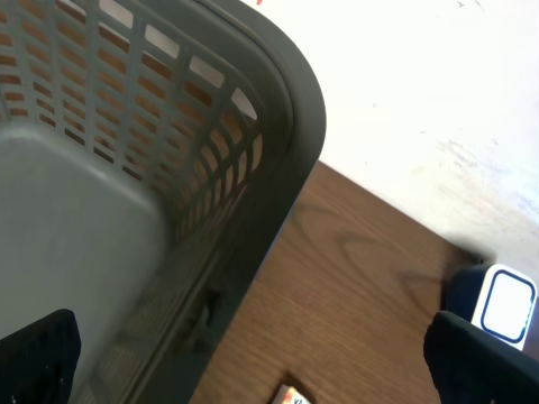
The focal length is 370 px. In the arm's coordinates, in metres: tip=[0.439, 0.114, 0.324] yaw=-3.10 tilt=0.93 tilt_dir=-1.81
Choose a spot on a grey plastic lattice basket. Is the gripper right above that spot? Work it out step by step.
Grey plastic lattice basket: pixel (106, 130)
Going straight down, the gripper lands at: (195, 342)
Error right in the picture ≈ -0.063 m
Error up in the picture ≈ 0.203 m
Picture right, in the arm's axes = (cos(yaw), sin(yaw)) = (cos(-3.10), sin(-3.10)) = (-0.999, -0.042)
Picture up, in the arm's axes = (-sin(yaw), cos(yaw)) = (0.042, -0.999)
Move = error right * picture right + error up * picture up = -0.063 * (-0.999, -0.042) + 0.203 * (0.042, -0.999) = (0.071, -0.200) m
Goal = tip + move = (0.439, 0.114) + (0.071, -0.200) = (0.510, -0.086) m
Length of the move = sqrt(0.071^2 + (-0.200)^2) = 0.212 m
Lined up (within 0.02 m)? 0.212 >= 0.02, so no
